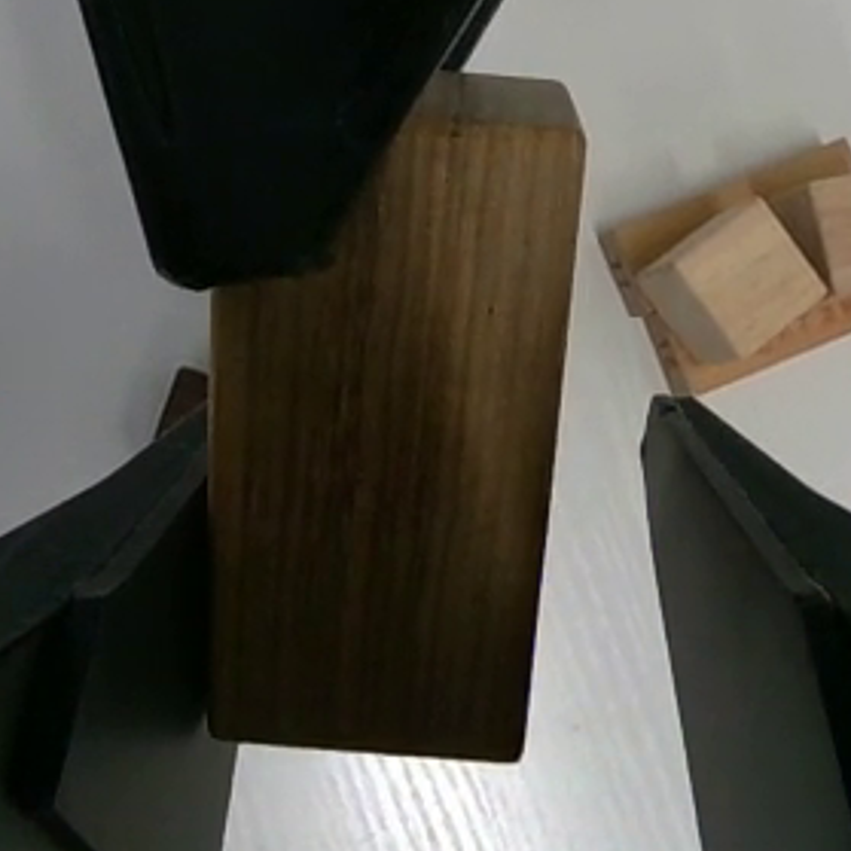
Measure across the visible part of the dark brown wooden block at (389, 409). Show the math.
Actual size ≈ 2.9 cm
Edge pixels: (211, 393), (557, 426)
Size in the image = √((557 − 211)² + (426 − 393)²) = 348 px
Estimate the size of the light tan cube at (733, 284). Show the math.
Actual size ≈ 3.7 cm
Edge pixels: (674, 331), (792, 239)
Size in the image = √((792 − 674)² + (331 − 239)²) = 150 px
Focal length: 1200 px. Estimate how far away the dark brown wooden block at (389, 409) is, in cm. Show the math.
Depth = focal length × actual size ÷ size in the image = 1200 × 2.9 ÷ 348 = 10.0 cm
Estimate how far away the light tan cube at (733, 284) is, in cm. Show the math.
Depth = focal length × actual size ÷ size in the image = 1200 × 3.7 ÷ 150 = 29.6 cm
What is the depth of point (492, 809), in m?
0.303
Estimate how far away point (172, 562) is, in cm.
10.5
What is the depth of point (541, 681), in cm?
31.1
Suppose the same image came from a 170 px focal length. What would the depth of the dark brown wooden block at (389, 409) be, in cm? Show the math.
Depth = focal length × actual size ÷ size in the image = 170 × 2.9 ÷ 348 = 1.4 cm
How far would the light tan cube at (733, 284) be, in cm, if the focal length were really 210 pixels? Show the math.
Depth = focal length × actual size ÷ size in the image = 210 × 3.7 ÷ 150 = 5.2 cm
